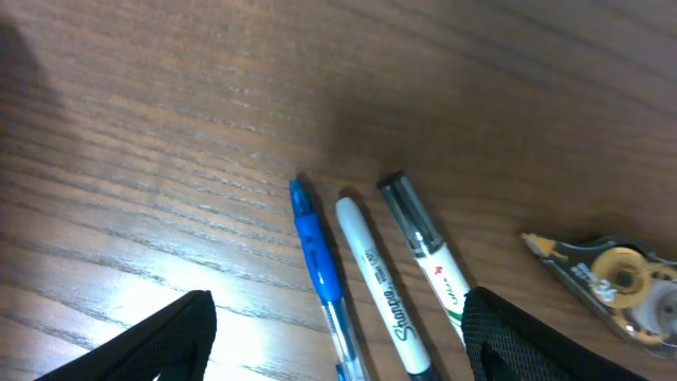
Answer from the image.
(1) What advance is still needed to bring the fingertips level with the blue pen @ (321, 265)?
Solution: approx. 5 cm
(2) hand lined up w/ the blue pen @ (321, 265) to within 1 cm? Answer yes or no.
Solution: no
